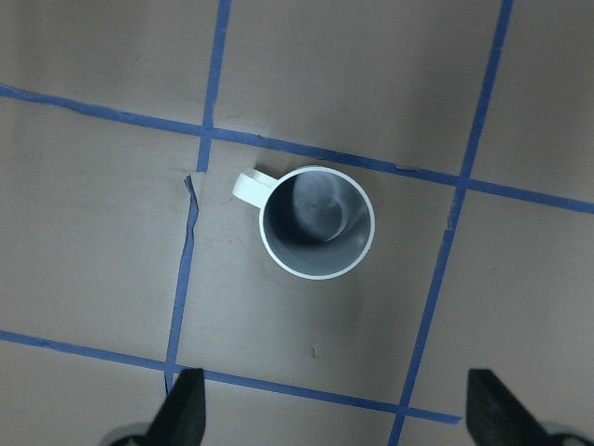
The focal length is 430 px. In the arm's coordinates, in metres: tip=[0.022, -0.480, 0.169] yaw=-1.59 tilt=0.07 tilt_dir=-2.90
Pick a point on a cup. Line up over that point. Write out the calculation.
Cup: at (316, 211)
Spot straight below the gripper: (310, 246)
Error right in the image ≈ 0.006 m
Error up in the image ≈ 0.029 m
Image right, in the arm's axes = (cos(yaw), sin(yaw)) = (cos(-1.59), sin(-1.59)) = (-0.019, -1.000)
Image up, in the arm's axes = (-sin(yaw), cos(yaw)) = (1.000, -0.019)
Move = error right · image right + error up · image up = 0.006 · (-0.019, -1.000) + 0.029 · (1.000, -0.019) = (0.029, -0.007) m
New position = tip + move = (0.022, -0.480) + (0.029, -0.007) = (0.051, -0.487) m
Length of the move = √(0.029² + (-0.007)²) = 0.030 m
Lined up before the move (within 0.02 m)? 0.030 ≥ 0.02, so no
